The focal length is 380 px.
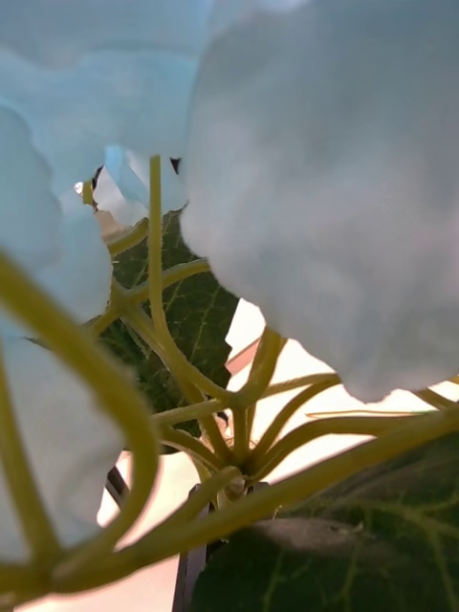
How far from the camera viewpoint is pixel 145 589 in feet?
1.427

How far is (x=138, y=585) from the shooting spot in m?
0.442
